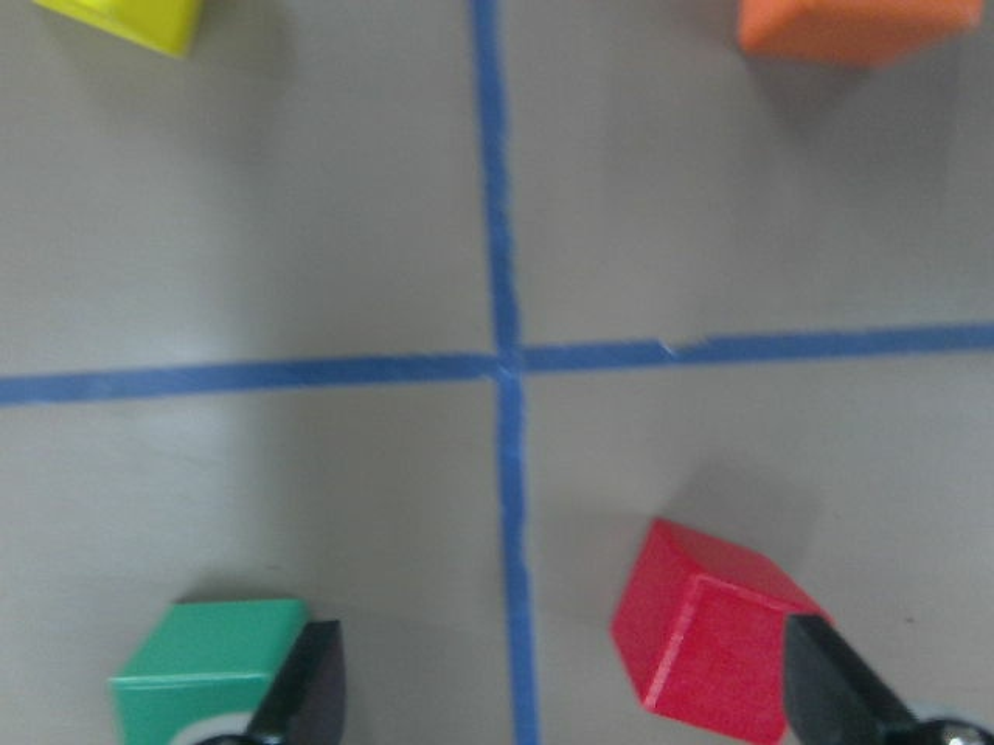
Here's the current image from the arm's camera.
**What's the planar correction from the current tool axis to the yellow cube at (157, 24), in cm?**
Adjust 11.0cm left and 15.1cm up.

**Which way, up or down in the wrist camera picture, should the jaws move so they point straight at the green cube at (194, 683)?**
The gripper should go down.

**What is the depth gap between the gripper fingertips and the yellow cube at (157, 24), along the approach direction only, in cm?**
Approx. 5.9cm.

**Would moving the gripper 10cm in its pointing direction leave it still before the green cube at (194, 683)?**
No.

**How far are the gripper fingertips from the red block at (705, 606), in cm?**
About 8.0cm from the red block at (705, 606).

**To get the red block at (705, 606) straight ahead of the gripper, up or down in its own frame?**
The gripper should go down.

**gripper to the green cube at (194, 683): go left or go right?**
That's left.

